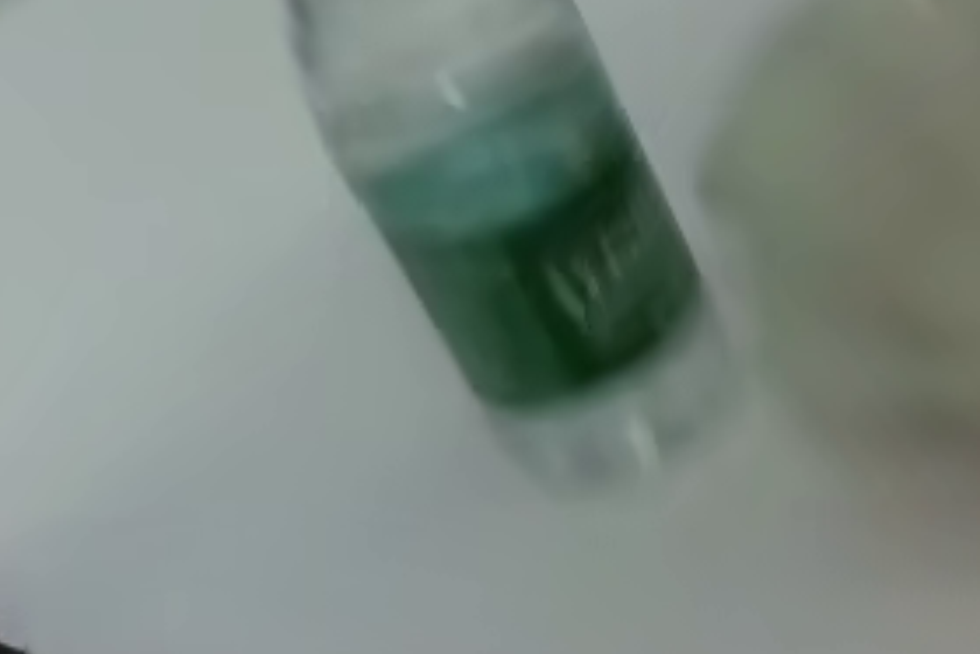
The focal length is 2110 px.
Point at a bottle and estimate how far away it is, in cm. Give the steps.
Location: (456, 89)
Edges: (343, 172), (597, 53)
Span in the image = √((597 − 343)² + (172 − 53)²) = 280 px
Real span ≈ 5.8 cm
Depth = focal length × real span ÷ span in the image = 2110 × 5.8 ÷ 280 = 43.7 cm
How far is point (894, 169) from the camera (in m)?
0.488
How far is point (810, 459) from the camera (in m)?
0.472
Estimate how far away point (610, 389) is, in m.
0.459
